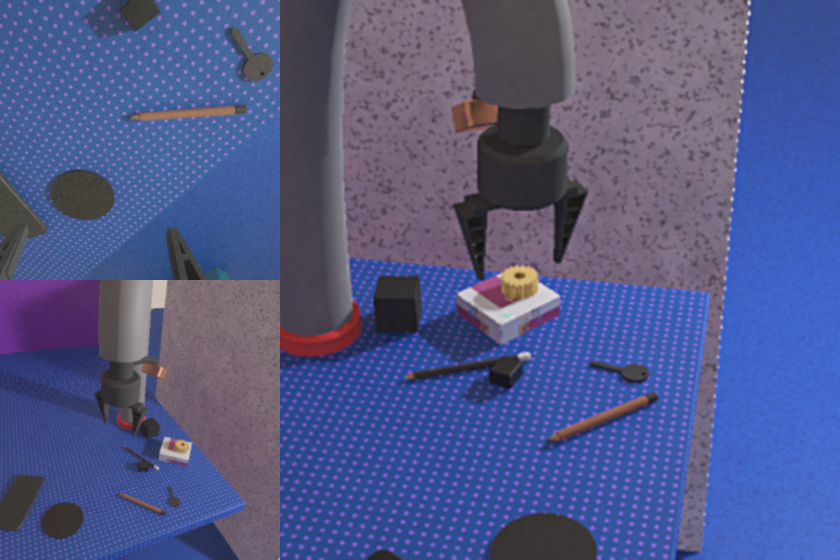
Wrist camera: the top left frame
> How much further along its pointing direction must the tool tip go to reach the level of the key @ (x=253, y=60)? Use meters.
Approximately 0.17 meters.
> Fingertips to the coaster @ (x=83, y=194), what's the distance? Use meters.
About 0.23 meters from the coaster @ (x=83, y=194).
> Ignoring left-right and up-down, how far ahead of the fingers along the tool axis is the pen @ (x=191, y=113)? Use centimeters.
17 centimeters from the fingertips.
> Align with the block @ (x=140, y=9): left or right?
That's right.
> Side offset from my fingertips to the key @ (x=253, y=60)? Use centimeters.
Roughly 13 centimeters to the right.
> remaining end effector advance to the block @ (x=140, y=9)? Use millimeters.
162 millimeters ahead.
